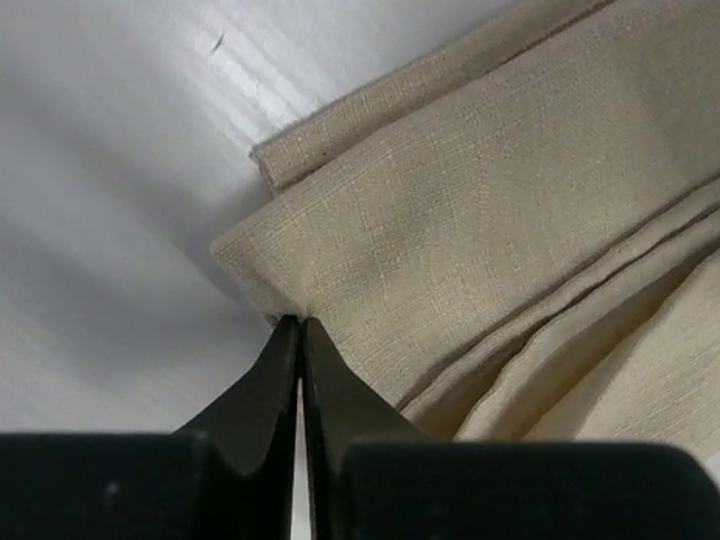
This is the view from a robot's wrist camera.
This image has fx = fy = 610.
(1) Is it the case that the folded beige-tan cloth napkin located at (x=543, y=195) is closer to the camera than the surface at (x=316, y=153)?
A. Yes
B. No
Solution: B
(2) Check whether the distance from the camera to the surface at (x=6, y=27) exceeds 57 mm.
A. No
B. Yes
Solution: B
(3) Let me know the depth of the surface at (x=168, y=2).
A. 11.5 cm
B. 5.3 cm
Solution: A
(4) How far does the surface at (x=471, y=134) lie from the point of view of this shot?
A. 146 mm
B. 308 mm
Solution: A
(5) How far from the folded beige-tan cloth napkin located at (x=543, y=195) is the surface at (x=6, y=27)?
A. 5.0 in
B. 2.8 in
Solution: A
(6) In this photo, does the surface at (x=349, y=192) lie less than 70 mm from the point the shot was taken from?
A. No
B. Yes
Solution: A
